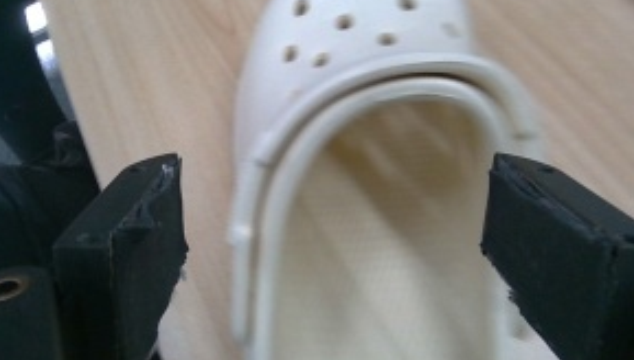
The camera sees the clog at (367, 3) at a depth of 18.3 cm.
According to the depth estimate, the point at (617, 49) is 24.5 cm from the camera.
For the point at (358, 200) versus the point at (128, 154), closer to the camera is the point at (358, 200).
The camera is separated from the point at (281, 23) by 19.4 cm.
